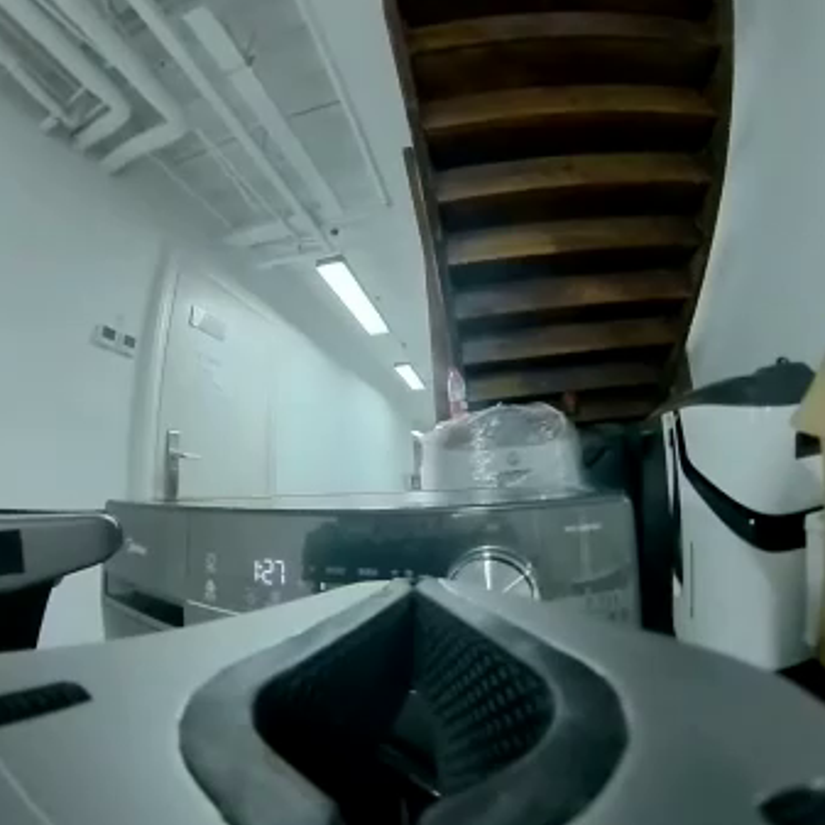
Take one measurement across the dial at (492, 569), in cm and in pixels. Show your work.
Real span ~ 4.9 cm
Edge pixels: (459, 561), (533, 579)
Span in pixels = sqrt((533 - 459)**2 + (579 - 561)**2) = 76 px
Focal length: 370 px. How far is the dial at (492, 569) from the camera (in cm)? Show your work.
Distance from the camera = focal length * real span / span in pixels = 370 * 4.9 / 76 = 23.9 cm
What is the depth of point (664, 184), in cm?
118.0
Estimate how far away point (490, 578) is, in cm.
22.0
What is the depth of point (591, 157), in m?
1.210
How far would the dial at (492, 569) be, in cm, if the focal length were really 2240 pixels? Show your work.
Distance from the camera = focal length * real span / span in pixels = 2240 * 4.9 / 76 = 144.4 cm
